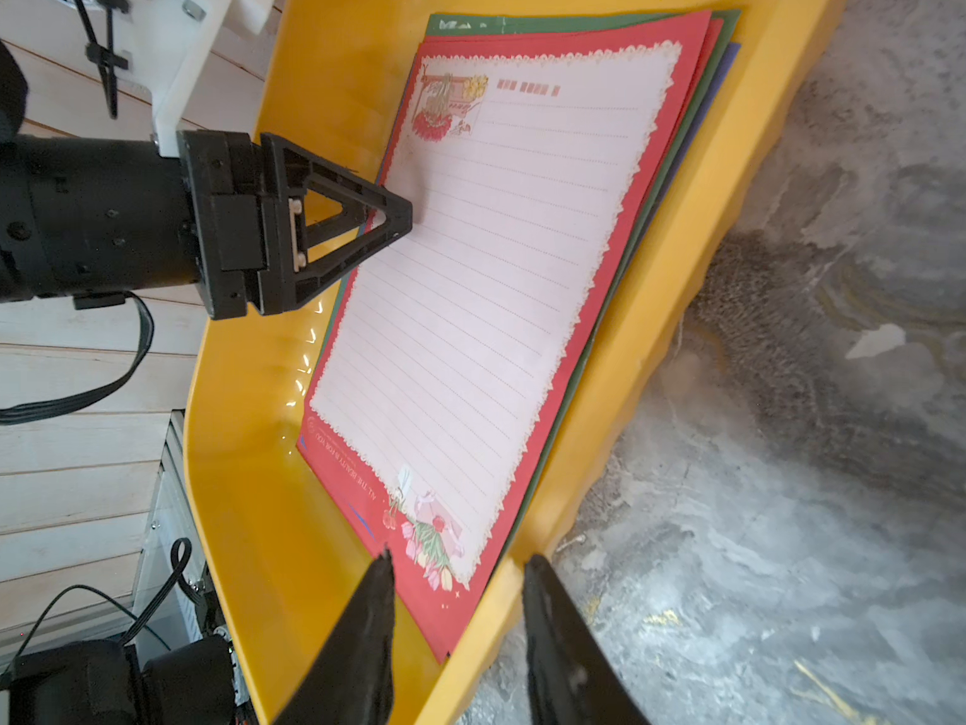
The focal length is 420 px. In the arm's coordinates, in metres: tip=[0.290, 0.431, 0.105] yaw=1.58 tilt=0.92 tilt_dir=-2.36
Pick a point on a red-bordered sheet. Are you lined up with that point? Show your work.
Red-bordered sheet: at (462, 131)
Spot straight below the gripper: (504, 564)
Error right in the image ≈ -0.067 m
Error up in the image ≈ 0.166 m
Image right, in the arm's axes = (cos(yaw), sin(yaw)) = (cos(1.58), sin(1.58)) = (-0.009, 1.000)
Image up, in the arm's axes = (-sin(yaw), cos(yaw)) = (-1.000, -0.009)
Move = error right · image right + error up · image up = -0.067 · (-0.009, 1.000) + 0.166 · (-1.000, -0.009) = (-0.165, -0.068) m
Target = tip + move = (0.290, 0.431) + (-0.165, -0.068) = (0.125, 0.363) m
Distance to move = √((-0.165)² + (-0.068)²) = 0.178 m
Lined up (within 0.02 m)? 0.178 ≥ 0.02, so no
